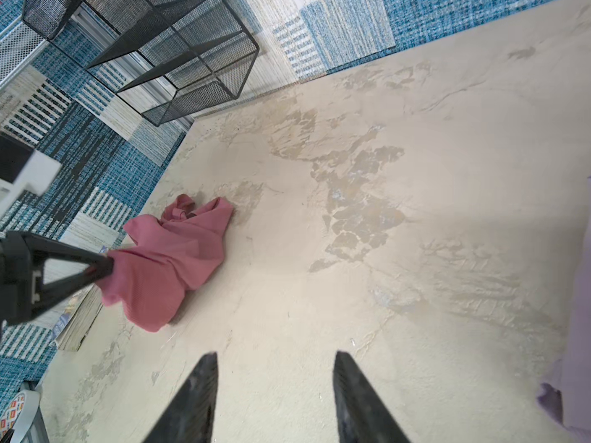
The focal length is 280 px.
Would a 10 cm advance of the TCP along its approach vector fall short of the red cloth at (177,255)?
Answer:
Yes.
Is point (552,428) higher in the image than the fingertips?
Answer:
No.
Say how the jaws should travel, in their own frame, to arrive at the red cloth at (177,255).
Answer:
5.0 in left; 5.4 in down; 10.0 in forward.
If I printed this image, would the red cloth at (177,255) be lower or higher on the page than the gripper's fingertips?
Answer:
Higher.
